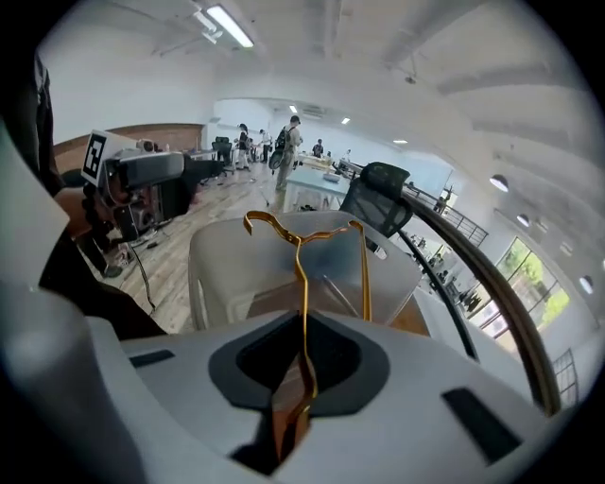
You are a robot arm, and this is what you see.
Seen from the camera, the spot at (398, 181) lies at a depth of 0.62 m.
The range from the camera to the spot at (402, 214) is 0.63 m.
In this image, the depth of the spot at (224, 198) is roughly 2.38 m.
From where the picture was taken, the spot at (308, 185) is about 1.45 m away.
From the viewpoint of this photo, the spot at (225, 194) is 2.52 m away.
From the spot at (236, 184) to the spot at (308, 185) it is 2.34 m.
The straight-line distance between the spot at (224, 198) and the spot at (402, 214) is 2.70 m.
